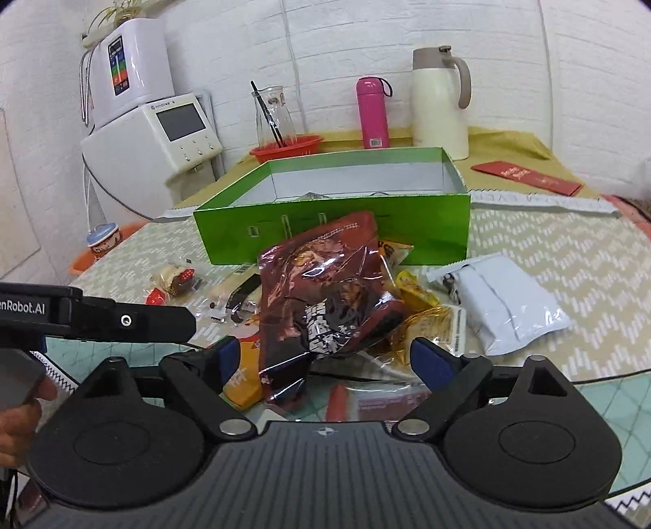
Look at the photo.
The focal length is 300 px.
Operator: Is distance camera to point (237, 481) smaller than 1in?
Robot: nope
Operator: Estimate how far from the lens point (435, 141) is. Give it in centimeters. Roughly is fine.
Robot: It's 58cm away.
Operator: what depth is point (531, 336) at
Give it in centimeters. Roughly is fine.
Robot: Its depth is about 16cm.
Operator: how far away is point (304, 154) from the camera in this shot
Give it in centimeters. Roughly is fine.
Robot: Point (304, 154) sits about 66cm away.
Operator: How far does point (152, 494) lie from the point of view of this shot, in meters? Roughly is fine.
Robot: I'd say 0.03m.
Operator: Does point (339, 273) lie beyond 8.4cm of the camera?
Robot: yep
